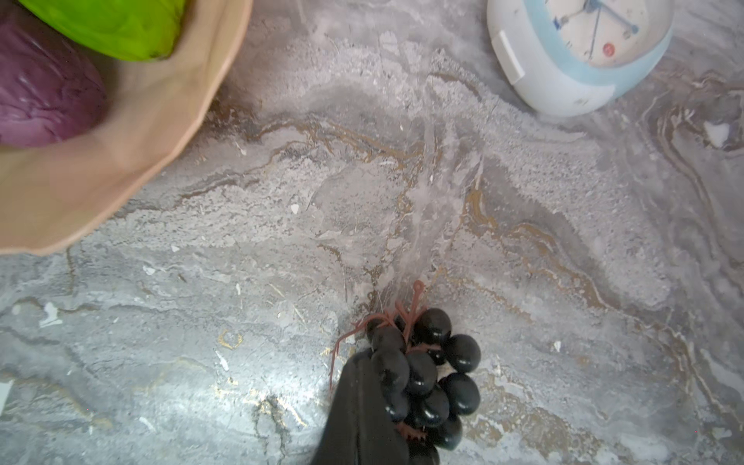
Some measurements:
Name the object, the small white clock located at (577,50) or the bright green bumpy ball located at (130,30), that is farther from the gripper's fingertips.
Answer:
small white clock
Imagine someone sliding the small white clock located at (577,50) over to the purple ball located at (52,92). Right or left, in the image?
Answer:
left
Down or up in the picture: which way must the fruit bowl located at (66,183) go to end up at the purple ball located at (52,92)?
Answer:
up
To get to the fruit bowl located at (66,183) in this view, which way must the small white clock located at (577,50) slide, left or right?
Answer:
left
